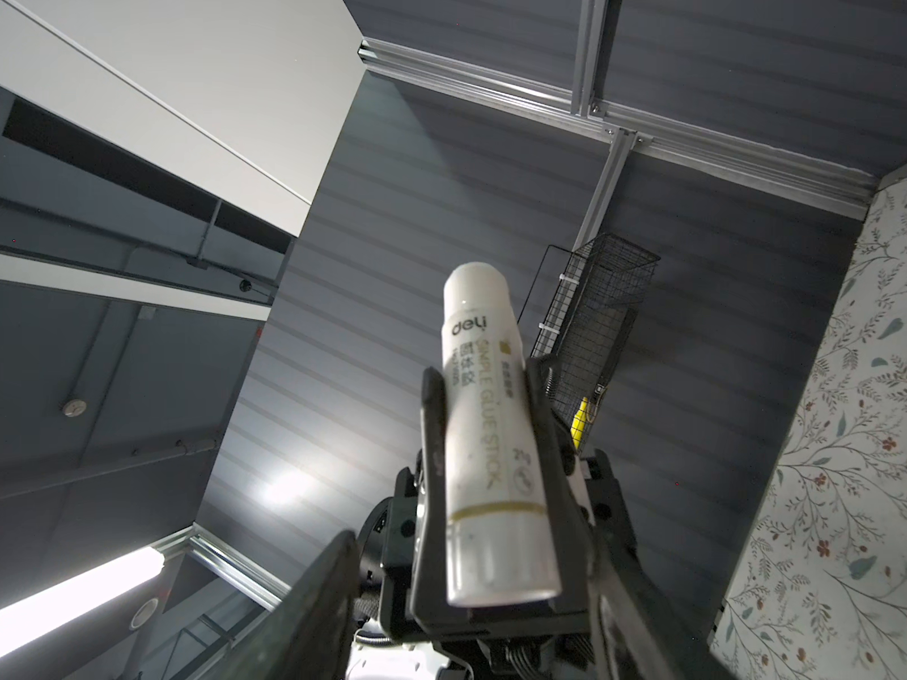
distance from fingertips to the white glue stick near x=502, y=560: 18 mm
